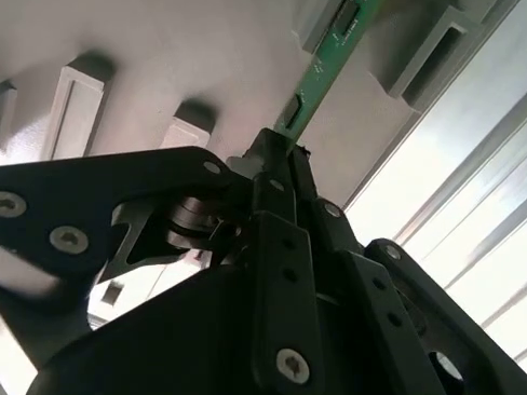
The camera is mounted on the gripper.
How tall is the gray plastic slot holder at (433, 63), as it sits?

28 millimetres

